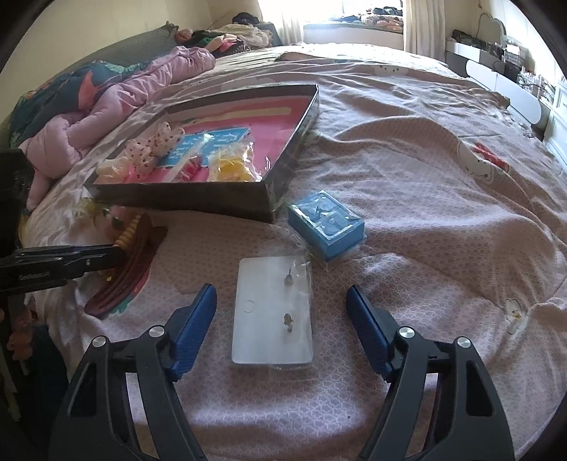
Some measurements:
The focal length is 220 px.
What distance is point [144, 153] from the camera at? Answer in mm. Answer in a sentence.
It's roughly 219 millimetres from the lens.
Give me the depth of point [336, 206]. Answer in mm. Answer in a sentence.
Point [336, 206] sits about 128 millimetres away.
Point [222, 211] — depth? Answer in mm. Tell me briefly.
About 163 millimetres.
Taking point [98, 240] as the reference, how far behind it is point [289, 98] in depth? Answer in mm. Answer in a sentence.
It's 99 millimetres farther away.
Can you tell how far point [434, 313] is from the camera? Answer in mm. Tell me briefly.
Somewhere near 93 millimetres.
distance camera point [465, 279]
Answer in mm. Tell me briefly.
Estimated at 98 millimetres.
I need the actual distance from point [434, 313] to point [289, 98], not the on-screen one. Answer in mm. Tell me briefly.
314 millimetres
